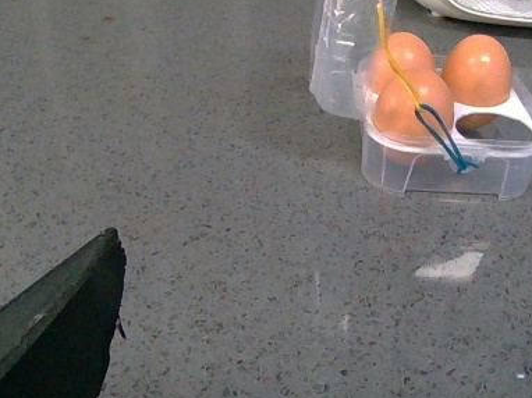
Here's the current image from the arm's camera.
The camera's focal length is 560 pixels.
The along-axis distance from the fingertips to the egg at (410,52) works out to 8.6 in.
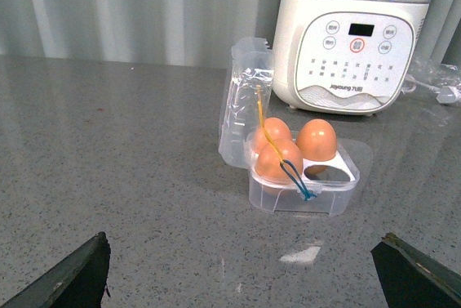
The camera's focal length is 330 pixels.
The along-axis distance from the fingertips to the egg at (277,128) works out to 8.6 in.
